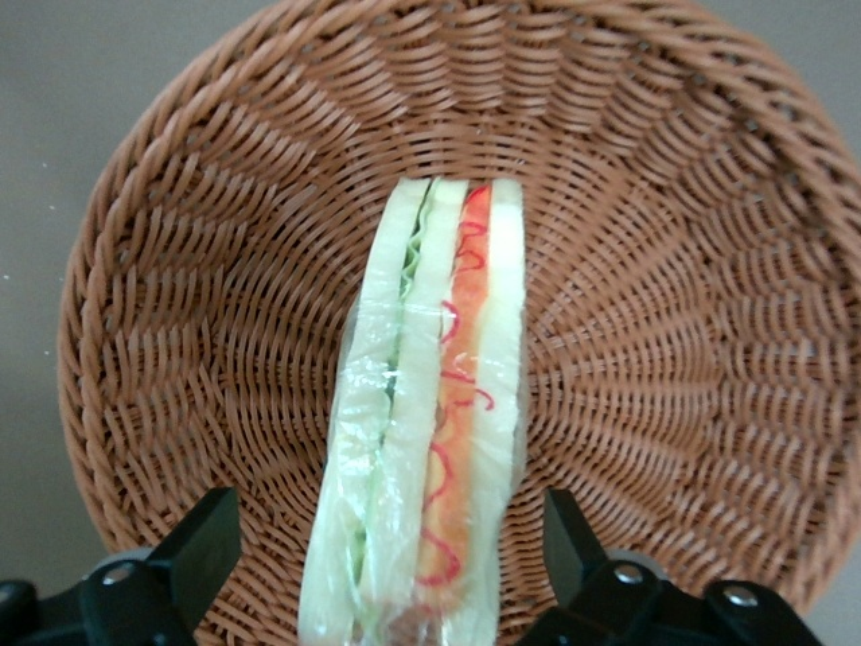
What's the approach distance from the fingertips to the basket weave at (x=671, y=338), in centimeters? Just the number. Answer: 5.9
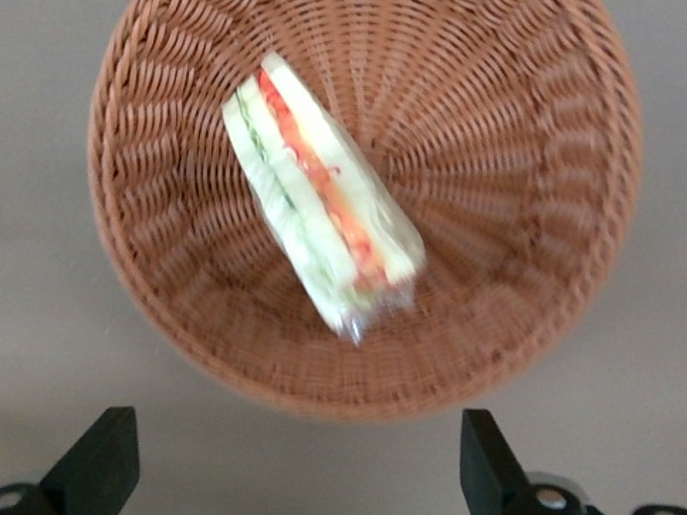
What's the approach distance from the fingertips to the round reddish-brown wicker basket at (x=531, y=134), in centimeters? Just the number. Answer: 18.0
